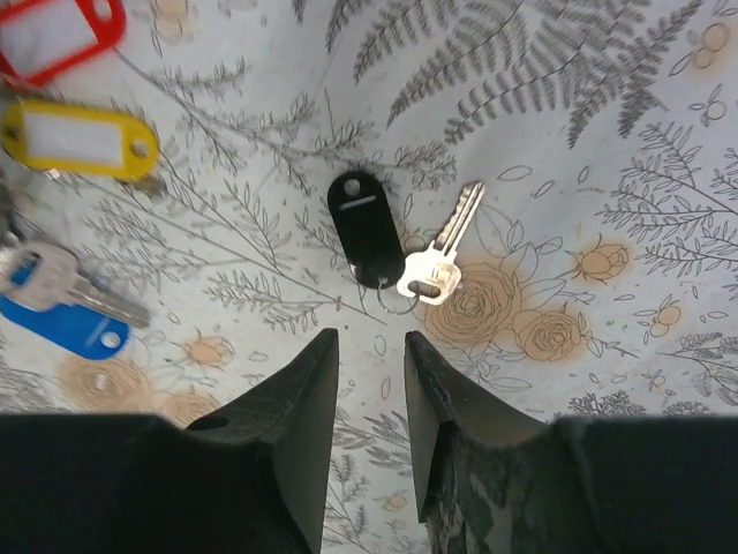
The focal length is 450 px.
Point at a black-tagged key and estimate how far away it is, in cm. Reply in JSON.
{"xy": [358, 201], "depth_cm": 16.6}
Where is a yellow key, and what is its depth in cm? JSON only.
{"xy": [47, 135], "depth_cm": 15.5}
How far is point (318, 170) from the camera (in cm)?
16.5
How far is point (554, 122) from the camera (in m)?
0.159
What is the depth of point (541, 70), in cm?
15.1
